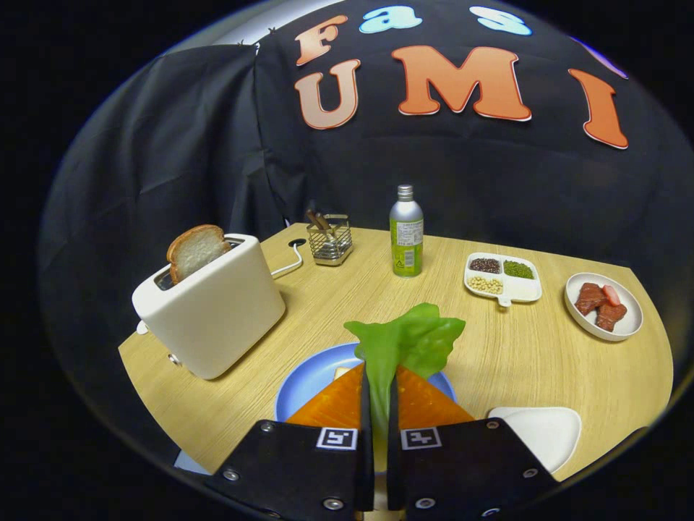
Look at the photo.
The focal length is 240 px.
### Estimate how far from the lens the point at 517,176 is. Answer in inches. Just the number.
17.5

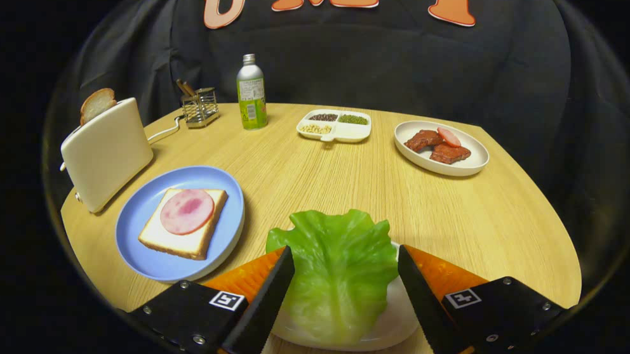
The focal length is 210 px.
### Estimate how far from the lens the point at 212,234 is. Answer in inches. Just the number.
8.1

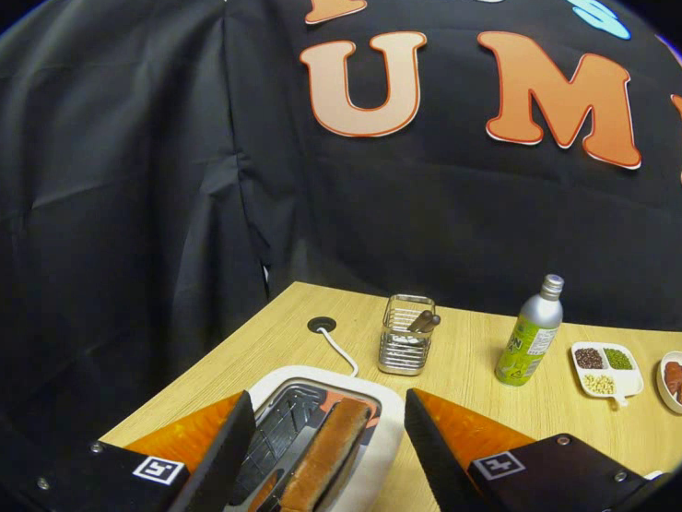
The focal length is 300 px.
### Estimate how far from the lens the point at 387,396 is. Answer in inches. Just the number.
7.3

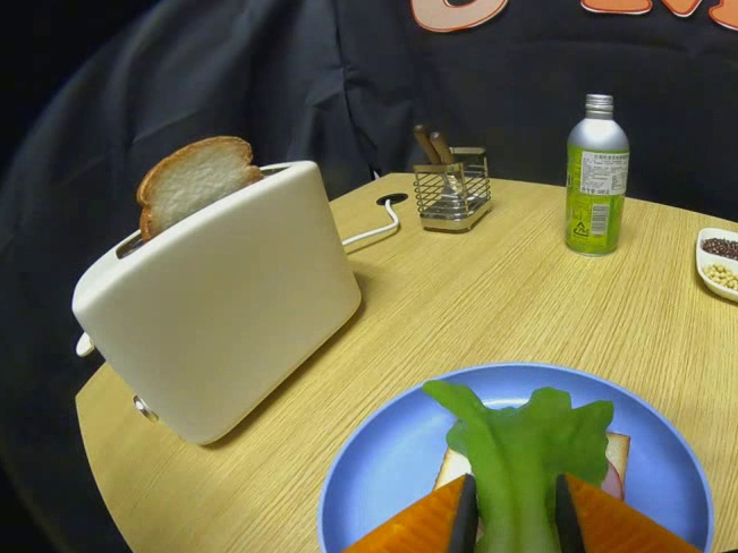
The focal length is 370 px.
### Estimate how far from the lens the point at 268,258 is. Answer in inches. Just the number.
9.9

